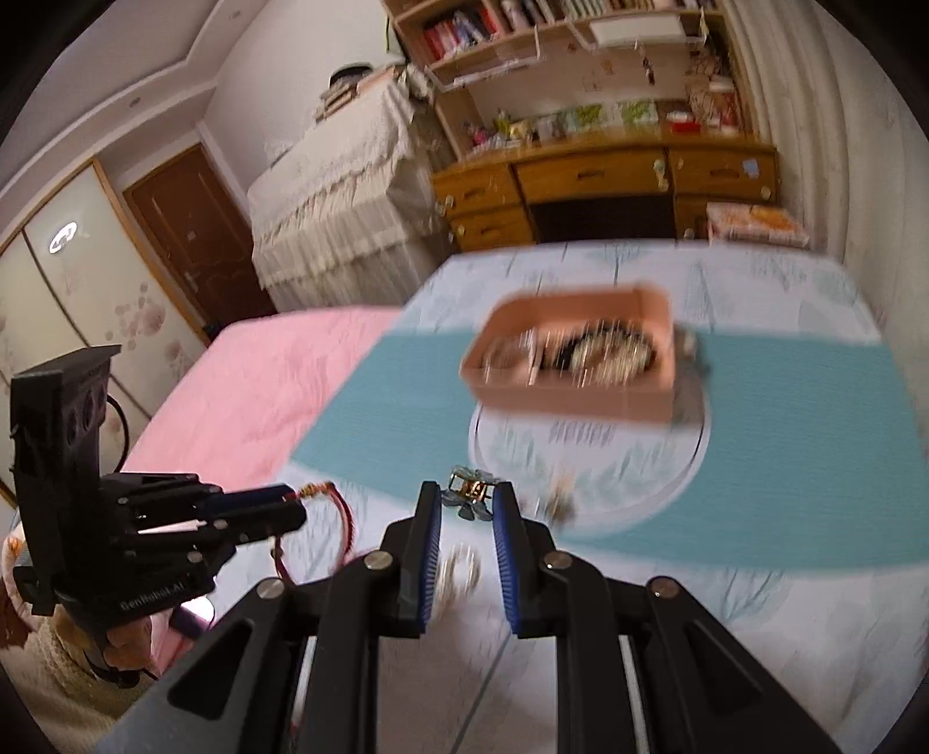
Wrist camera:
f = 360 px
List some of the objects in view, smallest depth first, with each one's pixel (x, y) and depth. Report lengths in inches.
- small hair clip: [557, 508]; 9.3 in
- pink bedspread: [240, 413]; 33.5 in
- wooden desk: [487, 200]; 43.9 in
- white lace cover: [356, 187]; 49.8 in

